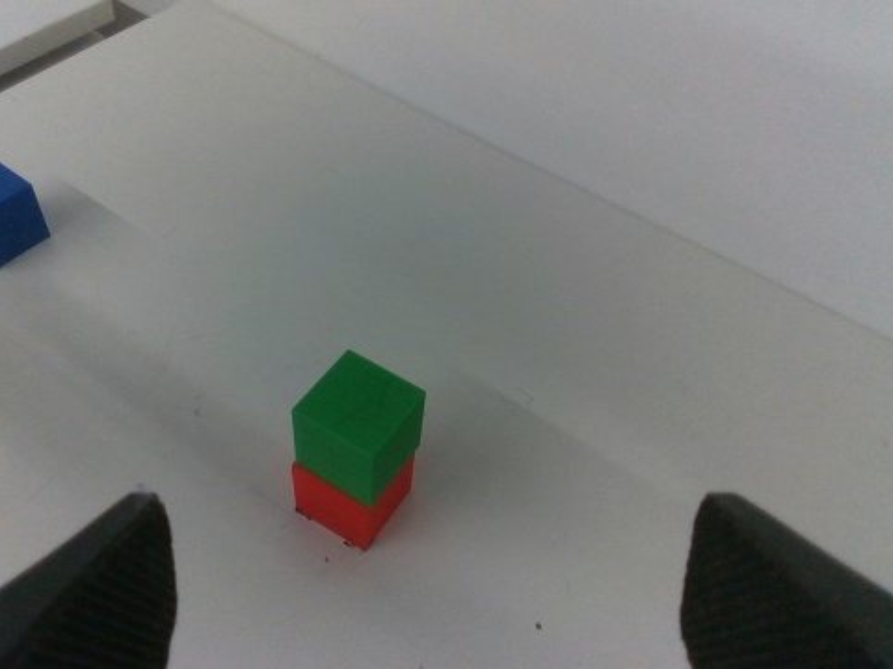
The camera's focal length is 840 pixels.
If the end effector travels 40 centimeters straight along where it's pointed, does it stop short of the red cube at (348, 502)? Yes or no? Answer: No.
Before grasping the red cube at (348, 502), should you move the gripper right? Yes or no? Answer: No.
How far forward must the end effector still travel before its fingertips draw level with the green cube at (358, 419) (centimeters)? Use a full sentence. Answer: Along where the gripper points, the separation between its tips and the green cube at (358, 419) is 27.3 centimeters.
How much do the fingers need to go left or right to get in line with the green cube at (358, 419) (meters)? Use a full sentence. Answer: In the left-right direction, the green cube at (358, 419) is displaced from the claw by 0.021 meters to the left.
